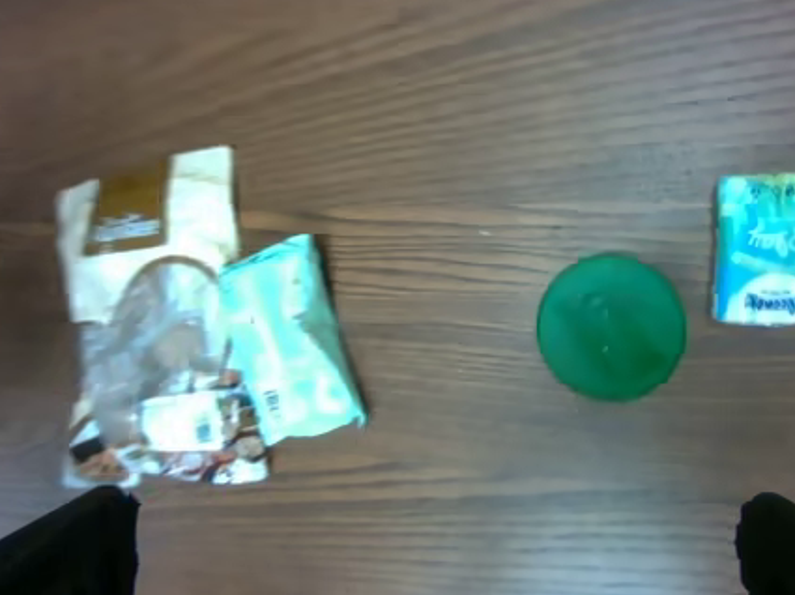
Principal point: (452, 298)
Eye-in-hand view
<question>Compute the position of the green lid relative to the camera in cm. Axis convention: x forward, y left, z up.</question>
<answer>(26.2, -6.8, -0.7)</answer>
<question>If the gripper had to move its fingertip point to the teal snack packet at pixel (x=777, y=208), what x, y, z displacement in cm along the camera axes (x forward, y left, z up) would that be?</question>
<answer>(19.7, -15.7, 7.8)</answer>
